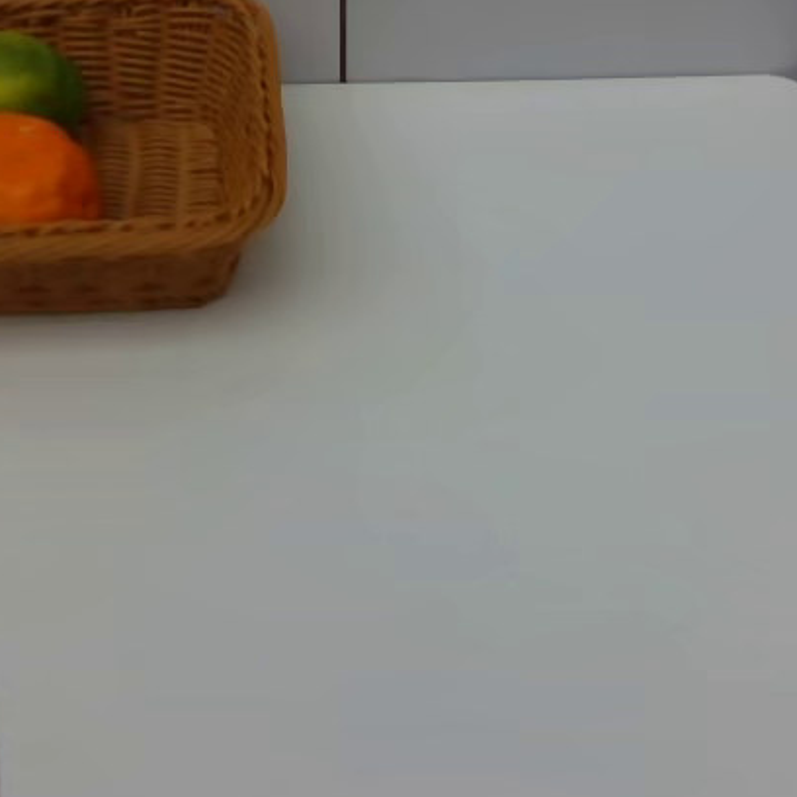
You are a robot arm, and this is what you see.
For the fingers to line up with the orange, the hand should shift 7 inches to the left.
The forward offset of the orange from the gripper's fingertips along the tool axis is 16 inches.
